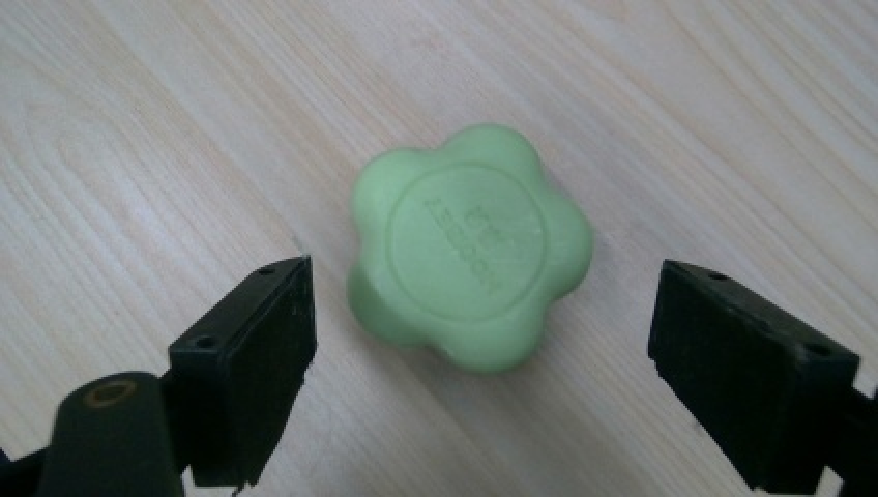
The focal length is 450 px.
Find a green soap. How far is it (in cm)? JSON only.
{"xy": [477, 237], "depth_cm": 11.0}
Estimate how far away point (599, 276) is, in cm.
14.6
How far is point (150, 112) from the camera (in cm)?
14.8
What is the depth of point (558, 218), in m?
0.113
